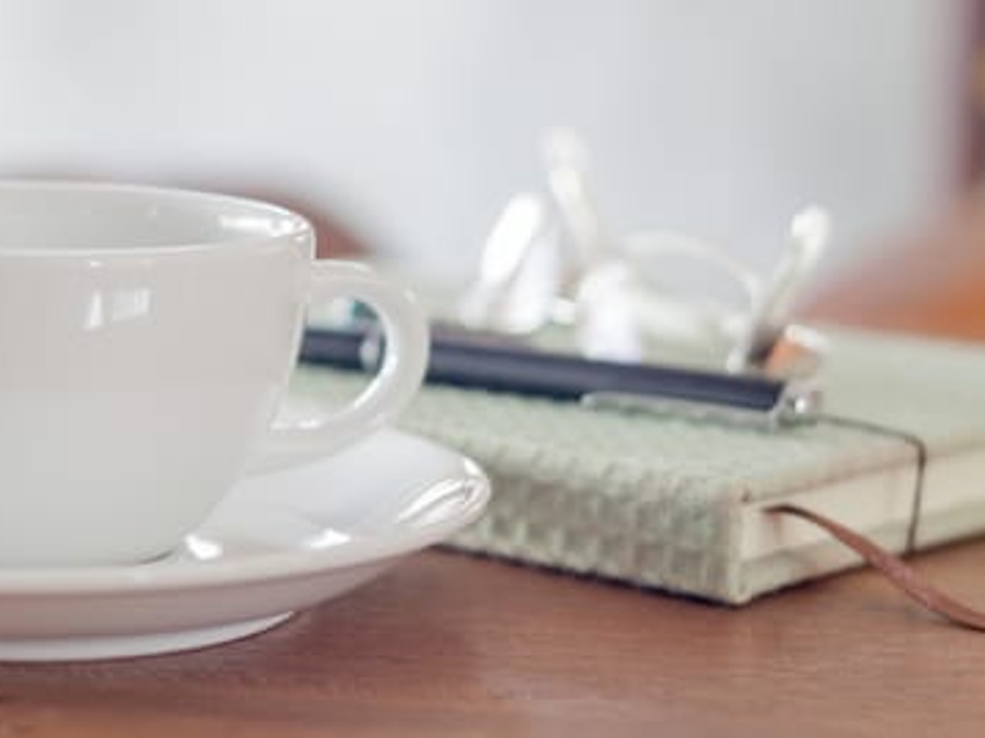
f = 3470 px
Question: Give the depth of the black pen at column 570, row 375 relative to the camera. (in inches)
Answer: 26.6 inches

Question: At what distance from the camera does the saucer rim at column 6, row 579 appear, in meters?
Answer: 0.513 meters

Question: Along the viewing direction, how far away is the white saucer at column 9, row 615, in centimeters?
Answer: 52.0 centimeters

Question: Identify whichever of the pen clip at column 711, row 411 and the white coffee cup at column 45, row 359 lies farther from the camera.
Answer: the pen clip

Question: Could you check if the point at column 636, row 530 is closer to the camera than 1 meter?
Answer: yes

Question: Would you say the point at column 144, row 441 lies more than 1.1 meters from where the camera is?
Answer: no

